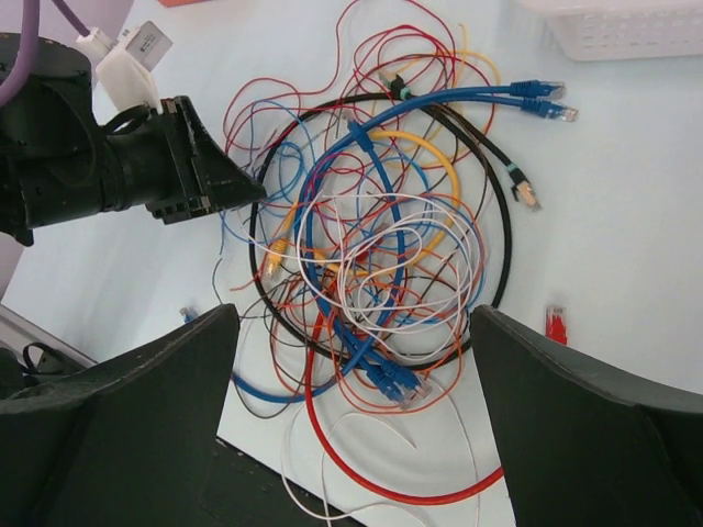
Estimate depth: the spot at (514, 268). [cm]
about 34.2 centimeters
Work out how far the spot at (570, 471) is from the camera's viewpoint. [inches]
about 3.1 inches
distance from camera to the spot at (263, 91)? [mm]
about 512 millimeters
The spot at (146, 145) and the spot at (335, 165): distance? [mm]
about 176 millimeters
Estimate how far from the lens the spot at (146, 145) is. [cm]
about 32.7 centimeters
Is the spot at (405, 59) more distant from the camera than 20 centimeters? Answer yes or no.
yes
